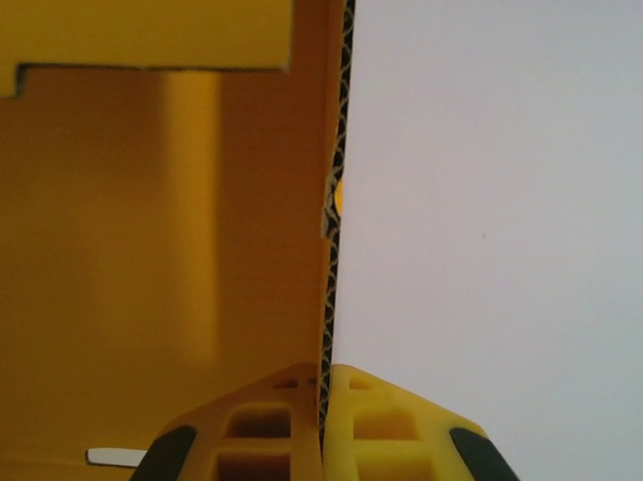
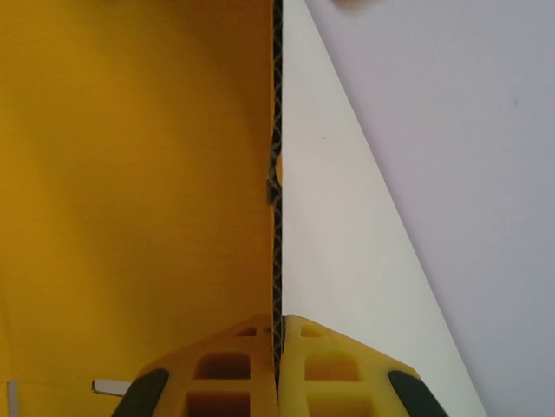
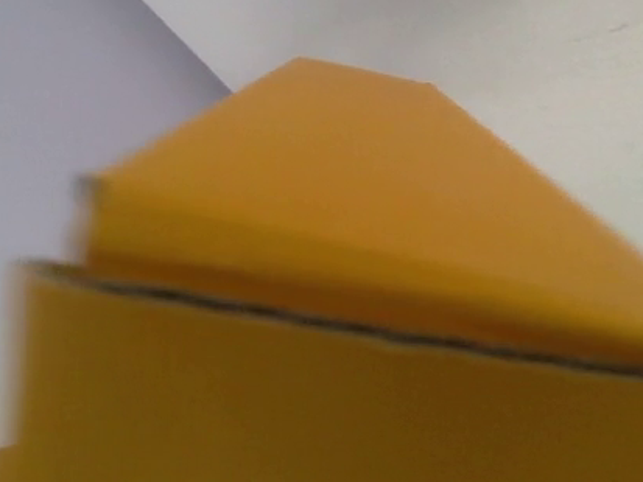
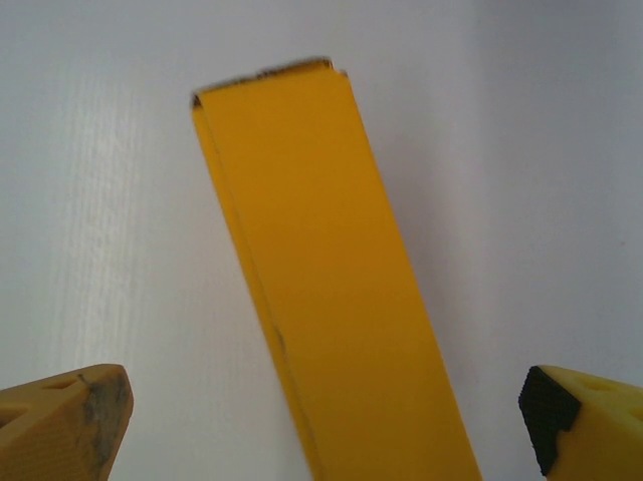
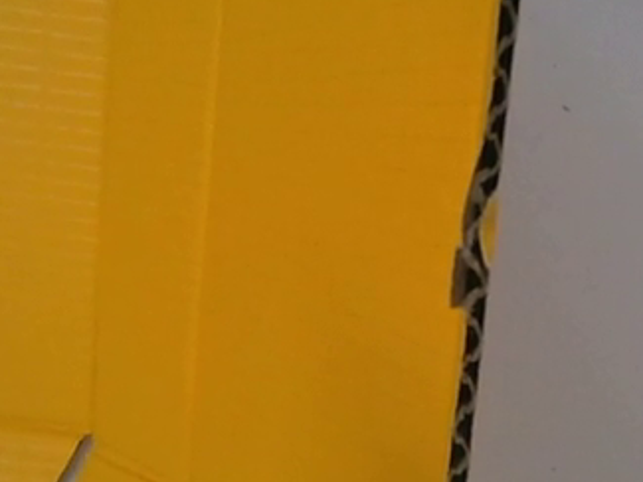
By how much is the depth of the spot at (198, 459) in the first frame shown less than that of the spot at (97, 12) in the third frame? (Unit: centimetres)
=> 60.0 centimetres.
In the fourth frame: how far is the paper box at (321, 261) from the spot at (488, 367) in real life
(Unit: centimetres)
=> 16.0 centimetres.
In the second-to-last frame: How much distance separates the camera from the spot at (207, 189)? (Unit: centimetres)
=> 20.8 centimetres.
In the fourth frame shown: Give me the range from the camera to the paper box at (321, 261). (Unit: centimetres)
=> 10.4 centimetres.
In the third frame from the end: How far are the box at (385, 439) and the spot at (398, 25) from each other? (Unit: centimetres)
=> 30.0 centimetres.
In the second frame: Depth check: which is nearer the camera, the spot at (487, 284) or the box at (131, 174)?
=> The box at (131, 174).
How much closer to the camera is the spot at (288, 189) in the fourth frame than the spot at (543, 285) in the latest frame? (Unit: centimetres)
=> 11.7 centimetres.
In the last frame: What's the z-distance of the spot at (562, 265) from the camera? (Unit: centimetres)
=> 22.3 centimetres.
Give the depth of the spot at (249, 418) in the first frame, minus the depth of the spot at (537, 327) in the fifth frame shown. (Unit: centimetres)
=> -14.6 centimetres.
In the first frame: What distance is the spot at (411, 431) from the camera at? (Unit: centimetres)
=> 6.7 centimetres.
